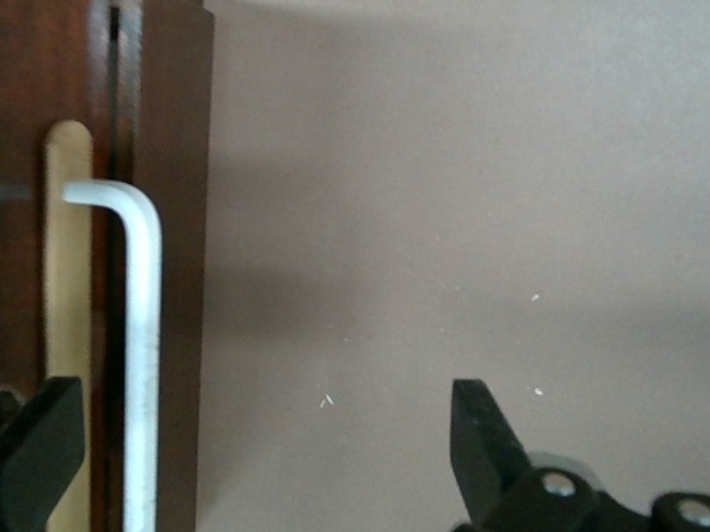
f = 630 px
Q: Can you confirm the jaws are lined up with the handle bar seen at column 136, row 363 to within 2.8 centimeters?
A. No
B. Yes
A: A
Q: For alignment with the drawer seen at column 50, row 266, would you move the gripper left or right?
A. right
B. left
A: B
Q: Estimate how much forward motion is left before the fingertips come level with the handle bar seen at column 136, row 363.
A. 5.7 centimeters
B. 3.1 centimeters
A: A
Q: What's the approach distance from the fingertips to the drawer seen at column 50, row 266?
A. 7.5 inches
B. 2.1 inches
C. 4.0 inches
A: B
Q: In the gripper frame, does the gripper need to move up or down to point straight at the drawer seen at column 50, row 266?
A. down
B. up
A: B
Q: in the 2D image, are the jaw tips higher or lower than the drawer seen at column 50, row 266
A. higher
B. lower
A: B
